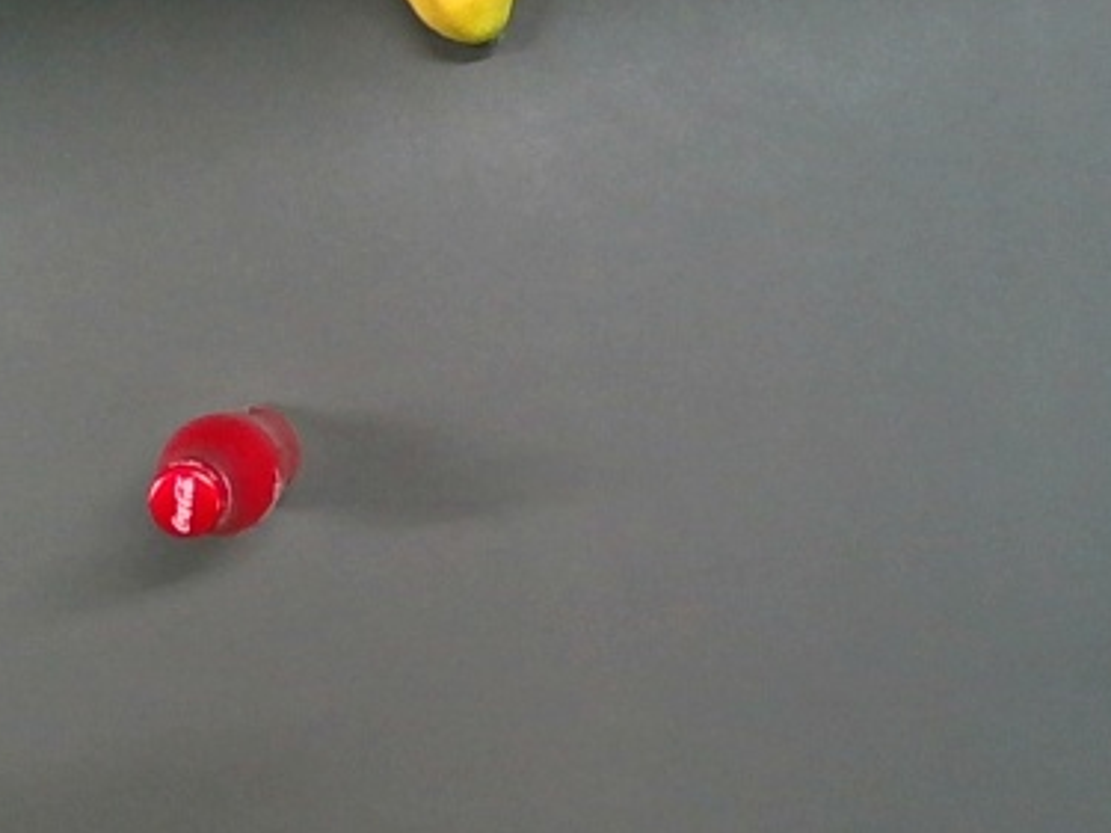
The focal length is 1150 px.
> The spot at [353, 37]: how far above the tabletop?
0 inches
